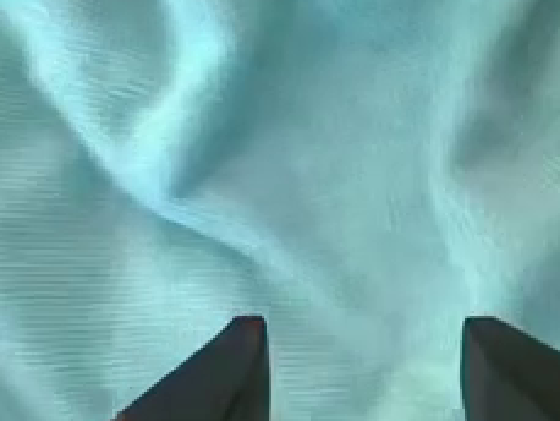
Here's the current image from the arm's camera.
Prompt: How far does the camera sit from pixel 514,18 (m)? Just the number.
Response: 0.169

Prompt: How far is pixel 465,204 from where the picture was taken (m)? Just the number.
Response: 0.160

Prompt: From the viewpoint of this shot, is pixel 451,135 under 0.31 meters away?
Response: yes

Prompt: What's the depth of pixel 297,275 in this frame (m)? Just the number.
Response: 0.173

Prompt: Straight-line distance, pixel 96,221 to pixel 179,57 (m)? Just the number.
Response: 0.041

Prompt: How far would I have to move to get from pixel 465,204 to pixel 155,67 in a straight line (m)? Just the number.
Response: 0.072

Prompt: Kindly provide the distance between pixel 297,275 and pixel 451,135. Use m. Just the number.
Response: 0.044

